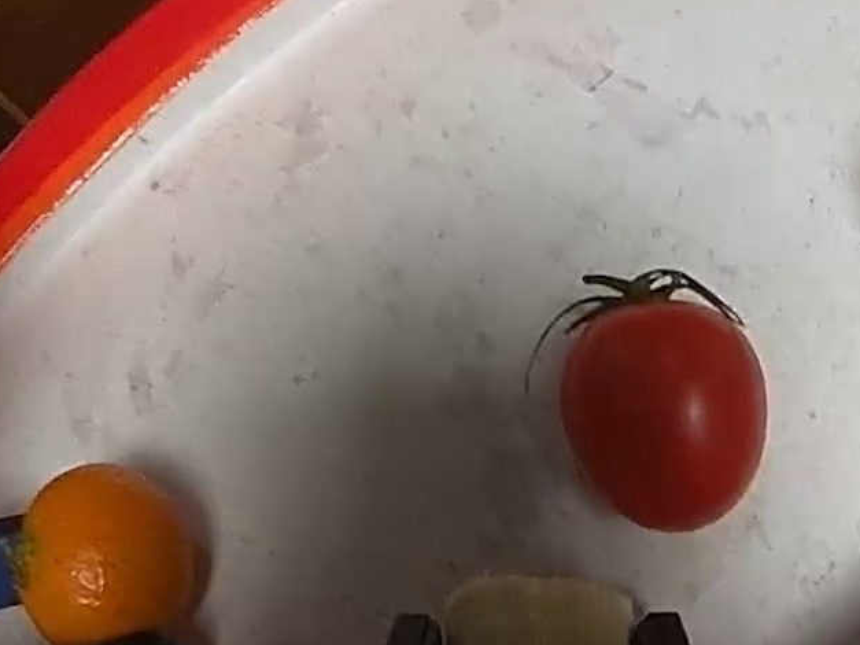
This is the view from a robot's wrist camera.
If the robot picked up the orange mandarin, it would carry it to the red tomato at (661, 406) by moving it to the right in the frame.
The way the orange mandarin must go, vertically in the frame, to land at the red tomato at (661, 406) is up.
